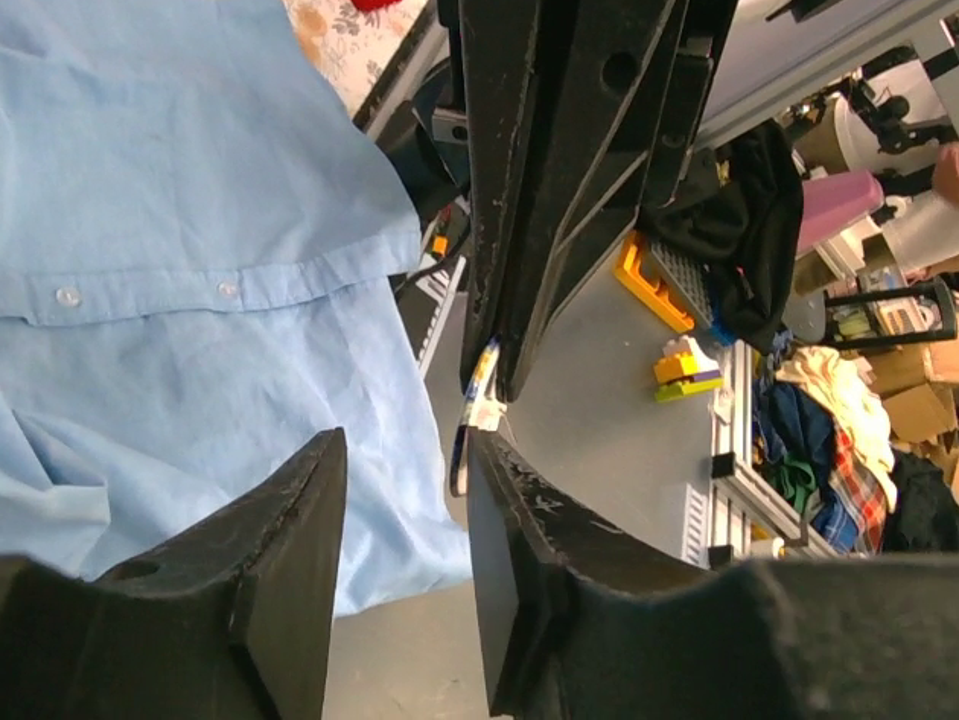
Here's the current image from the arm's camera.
- Is the shirt near (93, 221) left or right of the robot hand? Reply in plain English.
- Left, no doubt.
- fingertips to the shirt near (93, 221), forward component along the gripper's axis only? [m] Reply in plain English.
- Still 0.213 m.
